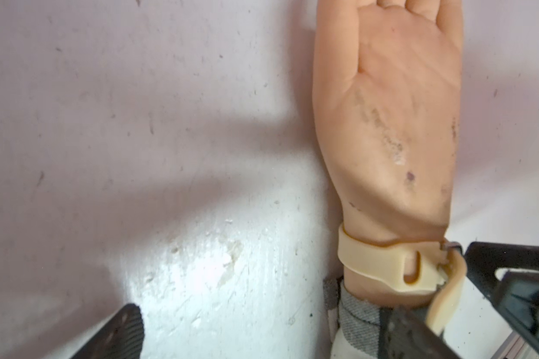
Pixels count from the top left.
the cream strap left/right of gripper:
Right
viewer distance to the cream strap:
13 cm
